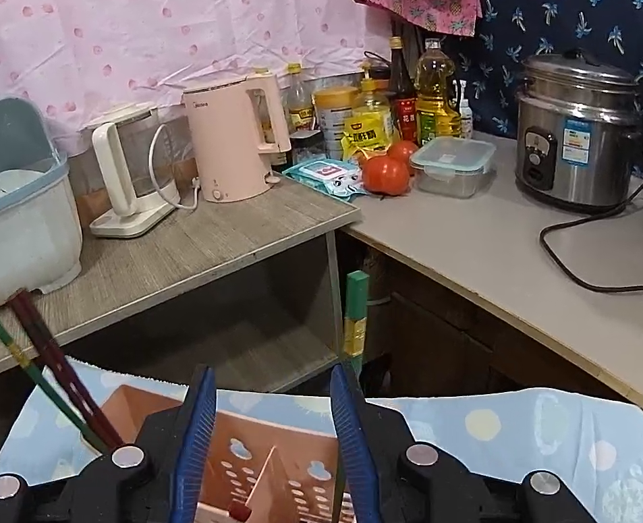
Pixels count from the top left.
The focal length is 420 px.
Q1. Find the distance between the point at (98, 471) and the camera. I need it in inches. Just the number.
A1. 2.6

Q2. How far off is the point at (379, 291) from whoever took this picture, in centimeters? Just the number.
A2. 89.7

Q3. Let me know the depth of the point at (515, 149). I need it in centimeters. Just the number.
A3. 98.9

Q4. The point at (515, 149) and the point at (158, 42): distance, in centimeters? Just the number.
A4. 88.8

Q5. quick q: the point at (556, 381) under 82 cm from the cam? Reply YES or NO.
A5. YES

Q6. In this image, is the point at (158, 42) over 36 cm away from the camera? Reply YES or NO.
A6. YES

